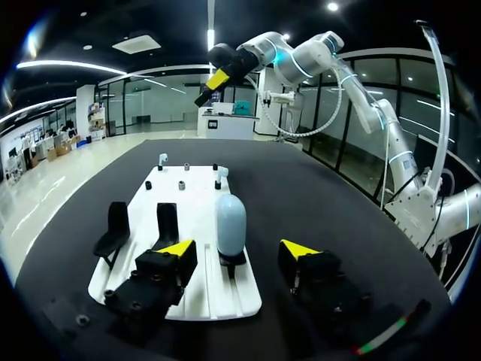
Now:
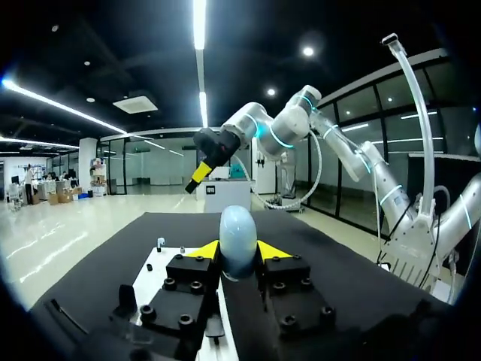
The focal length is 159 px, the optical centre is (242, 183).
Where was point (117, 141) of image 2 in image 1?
[116, 83]
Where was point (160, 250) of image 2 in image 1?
[161, 168]
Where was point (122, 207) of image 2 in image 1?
[121, 146]
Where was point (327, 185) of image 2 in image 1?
[331, 138]
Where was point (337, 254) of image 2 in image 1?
[347, 193]
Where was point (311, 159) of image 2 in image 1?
[318, 109]
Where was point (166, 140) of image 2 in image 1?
[168, 77]
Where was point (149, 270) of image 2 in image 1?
[148, 188]
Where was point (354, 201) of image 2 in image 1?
[354, 161]
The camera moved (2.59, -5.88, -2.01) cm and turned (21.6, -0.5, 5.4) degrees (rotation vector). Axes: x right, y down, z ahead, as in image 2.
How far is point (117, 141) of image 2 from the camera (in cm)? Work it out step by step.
Match in image 1: (116, 83)
Lens distortion: too large to triangulate
Depth by eye: about 450.3 cm
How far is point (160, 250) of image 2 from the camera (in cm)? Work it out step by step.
Match in image 1: (161, 168)
Lens distortion: too large to triangulate
Depth by eye: about 31.6 cm
